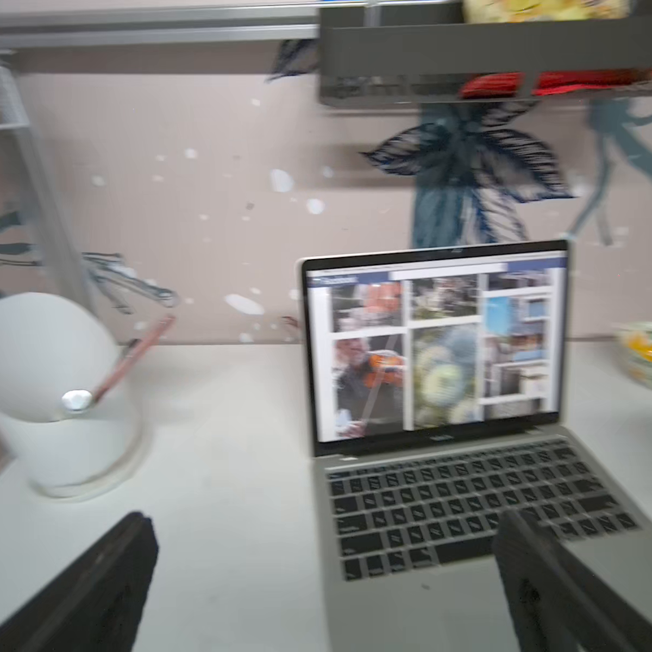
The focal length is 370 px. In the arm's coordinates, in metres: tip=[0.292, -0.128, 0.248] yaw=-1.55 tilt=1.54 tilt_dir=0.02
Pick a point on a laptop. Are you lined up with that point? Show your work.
Laptop: pixel (432, 609)
Going straight down, the gripper lands: below the picture
Gap right in the picture ≈ 0.081 m
Gap up in the picture ≈ 0.090 m
Picture right, in the arm's axes = (cos(yaw), sin(yaw)) = (cos(-1.55), sin(-1.55)) = (0.021, -1.000)
Picture up, in the arm's axes = (-sin(yaw), cos(yaw)) = (1.000, 0.021)
Move = gap right * picture right + gap up * picture up = 0.081 * (0.021, -1.000) + 0.090 * (1.000, 0.021) = (0.092, -0.079) m
Target = tip + move = (0.292, -0.128) + (0.092, -0.079) = (0.384, -0.207) m
Distance to move = sqrt(0.092^2 + (-0.079)^2) = 0.121 m
Lined up (within 0.02 m)? 0.121 >= 0.02, so no
